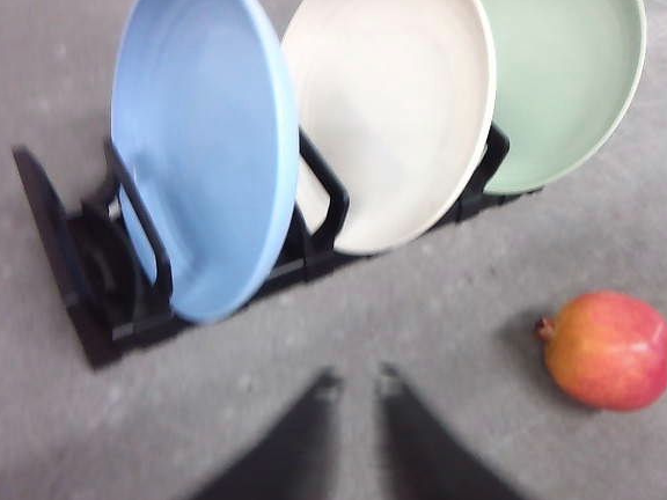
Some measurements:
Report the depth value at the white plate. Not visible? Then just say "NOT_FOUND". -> Around 37.7 cm.
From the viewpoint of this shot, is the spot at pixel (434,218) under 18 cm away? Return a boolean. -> False
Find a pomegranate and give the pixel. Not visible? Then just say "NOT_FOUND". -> (610,350)
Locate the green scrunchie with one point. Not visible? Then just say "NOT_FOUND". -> NOT_FOUND
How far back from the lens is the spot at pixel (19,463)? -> Close to 30.0 cm.
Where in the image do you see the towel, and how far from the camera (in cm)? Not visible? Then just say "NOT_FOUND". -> NOT_FOUND
